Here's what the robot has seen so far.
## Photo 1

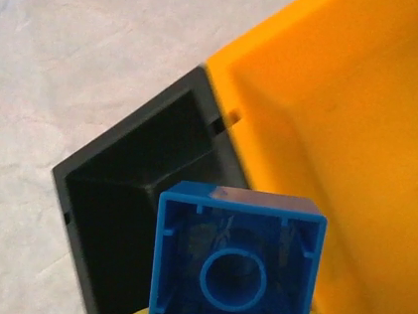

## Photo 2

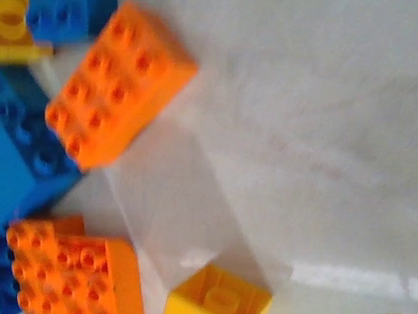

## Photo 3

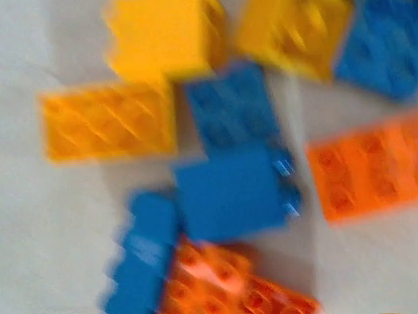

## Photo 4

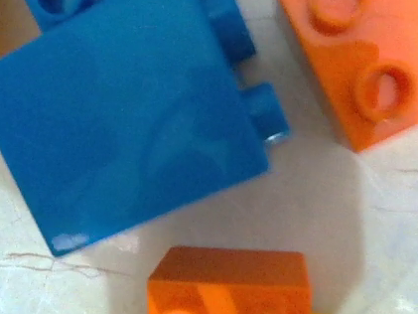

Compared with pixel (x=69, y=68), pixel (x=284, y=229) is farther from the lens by 1.1 inches.
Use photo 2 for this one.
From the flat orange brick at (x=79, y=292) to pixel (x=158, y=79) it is 4.1 inches.
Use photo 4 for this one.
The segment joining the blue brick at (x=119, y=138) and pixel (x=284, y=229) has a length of 1.8 inches.
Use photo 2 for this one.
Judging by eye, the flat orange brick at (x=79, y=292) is 7.0 inches from the camera.
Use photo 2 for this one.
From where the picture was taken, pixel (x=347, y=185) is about 5.4 inches away.
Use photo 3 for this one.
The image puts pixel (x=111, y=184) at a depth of 7.8 inches.
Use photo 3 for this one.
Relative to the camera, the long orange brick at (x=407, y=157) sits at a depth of 5.4 inches.
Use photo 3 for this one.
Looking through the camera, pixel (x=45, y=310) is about 8.4 inches away.
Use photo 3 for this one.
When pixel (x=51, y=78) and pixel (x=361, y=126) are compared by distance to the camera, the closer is pixel (x=361, y=126).
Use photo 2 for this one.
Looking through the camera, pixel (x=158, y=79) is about 5.7 inches away.
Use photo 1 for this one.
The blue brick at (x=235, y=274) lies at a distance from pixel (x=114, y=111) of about 10.6 inches.
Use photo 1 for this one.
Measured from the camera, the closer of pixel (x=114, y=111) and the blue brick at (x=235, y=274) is the blue brick at (x=235, y=274).
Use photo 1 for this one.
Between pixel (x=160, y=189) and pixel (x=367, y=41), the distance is 6.6 inches.
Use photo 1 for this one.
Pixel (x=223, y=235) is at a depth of 3.3 inches.
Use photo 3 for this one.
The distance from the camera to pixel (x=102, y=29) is 7.8 inches.
